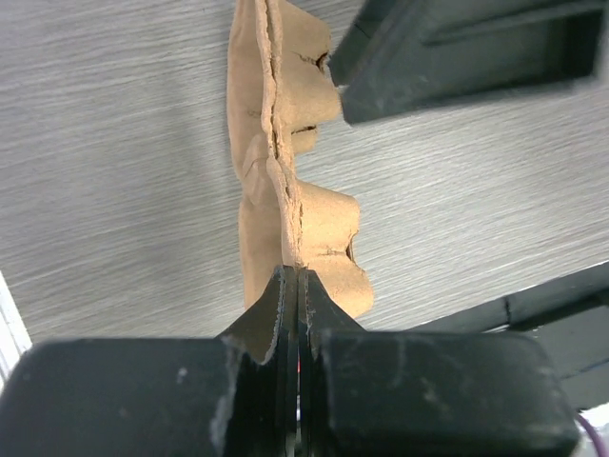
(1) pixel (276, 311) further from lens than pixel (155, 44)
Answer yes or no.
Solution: no
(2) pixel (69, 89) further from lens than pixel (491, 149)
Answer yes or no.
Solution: no
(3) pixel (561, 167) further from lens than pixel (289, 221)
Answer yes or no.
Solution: yes
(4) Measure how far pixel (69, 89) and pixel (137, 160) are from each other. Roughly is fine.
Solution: 3 inches
